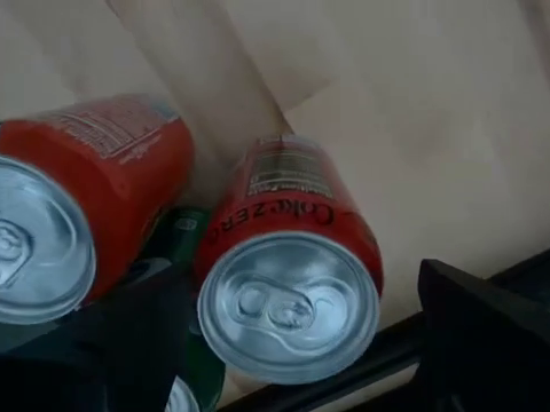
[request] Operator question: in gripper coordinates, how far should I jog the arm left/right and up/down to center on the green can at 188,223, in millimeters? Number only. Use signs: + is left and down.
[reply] (+53, +22)
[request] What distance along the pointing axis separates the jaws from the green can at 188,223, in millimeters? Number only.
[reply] 90
